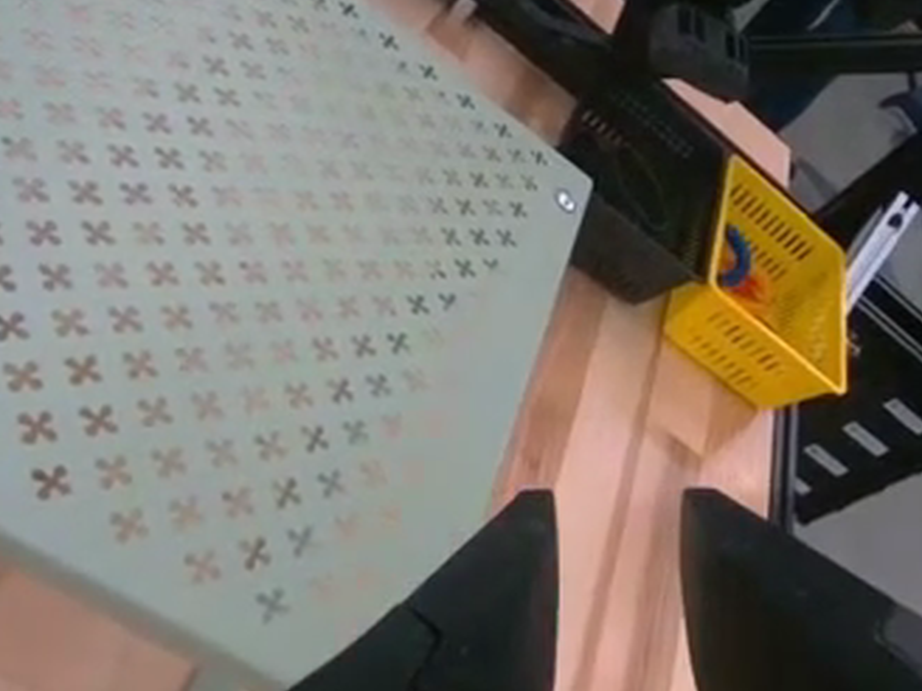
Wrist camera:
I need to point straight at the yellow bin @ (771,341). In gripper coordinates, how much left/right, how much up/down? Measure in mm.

You'd move 122 mm right and 112 mm down.

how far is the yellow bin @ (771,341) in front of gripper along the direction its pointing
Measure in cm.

About 41.2 cm, forward only.

